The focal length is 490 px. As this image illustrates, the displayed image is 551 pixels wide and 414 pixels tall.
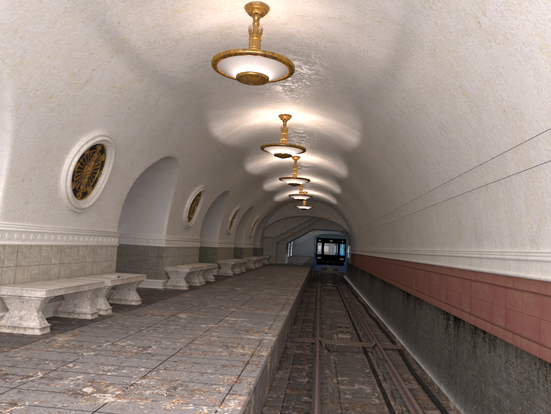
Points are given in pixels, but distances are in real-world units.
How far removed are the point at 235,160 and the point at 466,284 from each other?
8.48 metres

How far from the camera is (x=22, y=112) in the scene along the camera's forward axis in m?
5.38

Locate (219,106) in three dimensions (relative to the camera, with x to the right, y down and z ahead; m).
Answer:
(-1.07, -1.92, 9.37)

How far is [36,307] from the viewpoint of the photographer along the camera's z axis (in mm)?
5496

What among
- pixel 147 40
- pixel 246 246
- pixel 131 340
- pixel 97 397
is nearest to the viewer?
pixel 97 397

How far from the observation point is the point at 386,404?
7274 millimetres

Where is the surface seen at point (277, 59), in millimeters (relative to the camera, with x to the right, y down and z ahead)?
(28, -1666, 5512)

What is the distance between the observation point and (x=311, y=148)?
13893 millimetres

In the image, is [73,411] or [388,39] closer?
[73,411]

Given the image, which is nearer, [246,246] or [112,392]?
[112,392]

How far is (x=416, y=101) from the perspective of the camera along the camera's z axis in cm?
645

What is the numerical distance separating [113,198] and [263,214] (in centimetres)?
1796

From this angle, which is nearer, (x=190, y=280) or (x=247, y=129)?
(x=247, y=129)

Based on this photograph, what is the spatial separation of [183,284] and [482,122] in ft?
26.7

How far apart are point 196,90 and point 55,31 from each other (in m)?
3.32

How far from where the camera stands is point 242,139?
12.2 metres

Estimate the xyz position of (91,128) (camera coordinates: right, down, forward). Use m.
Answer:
(-2.56, -1.09, 6.79)

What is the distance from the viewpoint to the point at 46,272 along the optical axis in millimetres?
6531

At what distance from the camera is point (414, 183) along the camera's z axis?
8999 millimetres

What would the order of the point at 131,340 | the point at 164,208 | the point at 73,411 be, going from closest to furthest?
the point at 73,411, the point at 131,340, the point at 164,208

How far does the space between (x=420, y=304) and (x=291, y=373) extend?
10.3 ft

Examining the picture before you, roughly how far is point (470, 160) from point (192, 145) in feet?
20.4

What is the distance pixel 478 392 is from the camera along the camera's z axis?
19.9 ft
